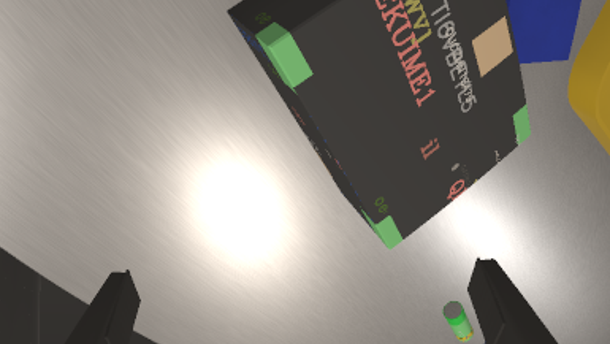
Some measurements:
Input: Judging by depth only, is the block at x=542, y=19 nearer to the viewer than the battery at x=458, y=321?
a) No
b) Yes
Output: b)
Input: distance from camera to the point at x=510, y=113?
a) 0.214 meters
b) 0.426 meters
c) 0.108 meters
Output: a)
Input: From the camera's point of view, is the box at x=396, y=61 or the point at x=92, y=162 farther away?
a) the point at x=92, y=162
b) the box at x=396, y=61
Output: a)
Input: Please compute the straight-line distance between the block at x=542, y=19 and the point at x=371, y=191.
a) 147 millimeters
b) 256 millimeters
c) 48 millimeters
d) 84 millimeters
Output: a)
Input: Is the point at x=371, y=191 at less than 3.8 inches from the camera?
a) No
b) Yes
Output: a)
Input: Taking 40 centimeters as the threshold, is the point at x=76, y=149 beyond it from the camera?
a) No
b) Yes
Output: a)
